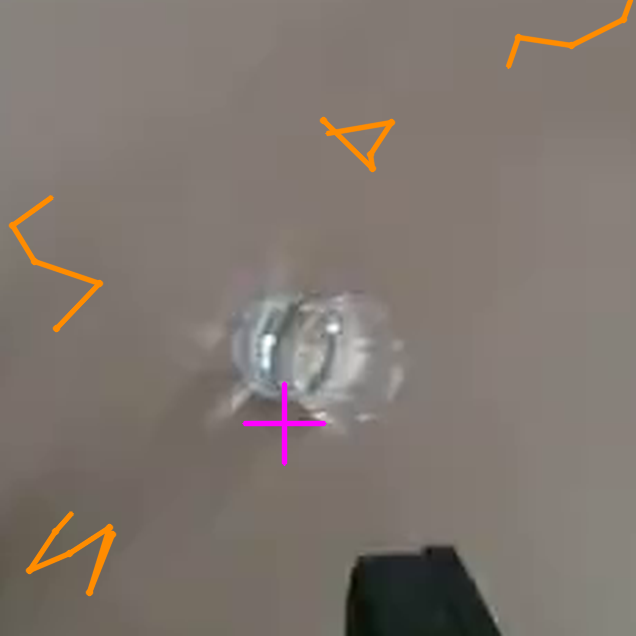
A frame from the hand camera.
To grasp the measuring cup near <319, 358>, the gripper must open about 5.7 cm.
